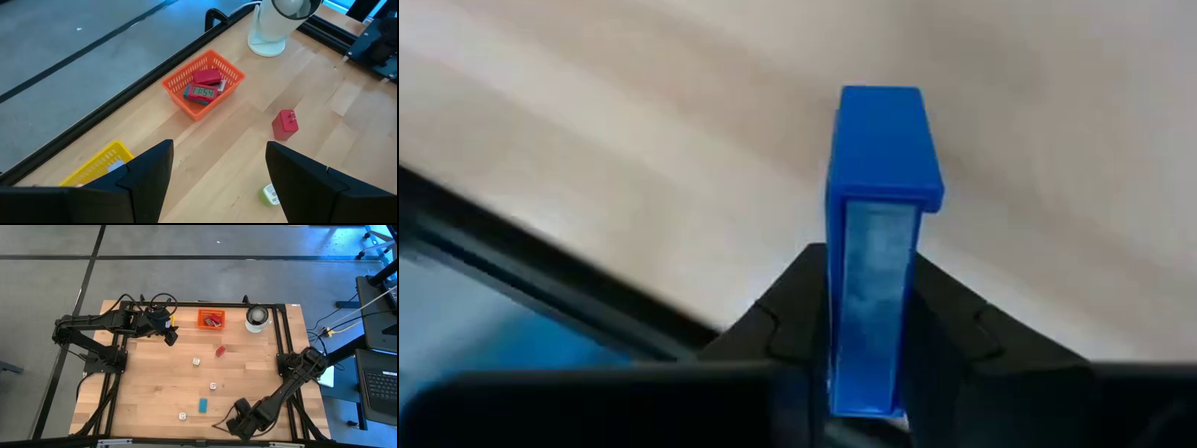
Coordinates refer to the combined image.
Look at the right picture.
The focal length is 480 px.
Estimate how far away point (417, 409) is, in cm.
3.5
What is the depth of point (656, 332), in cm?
16.8
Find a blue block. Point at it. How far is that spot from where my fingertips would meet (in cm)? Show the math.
Where the fingertips would meet: at (863, 264), depth ≈ 10.9 cm
Blue block: at (880, 230), depth ≈ 7.3 cm
Forward = object depth - fingertip depth = 7.3 - 10.9 = -3.6 cm
Right of the fingertips ≈ -0.1 cm
Down from the fingertips ≈ -1.1 cm
Straight-line distance = √(forward² + right² + down²) = √((-3.6)² + (-0.1)² + (-1.1)²) = 3.8 cm
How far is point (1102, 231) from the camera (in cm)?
12.8
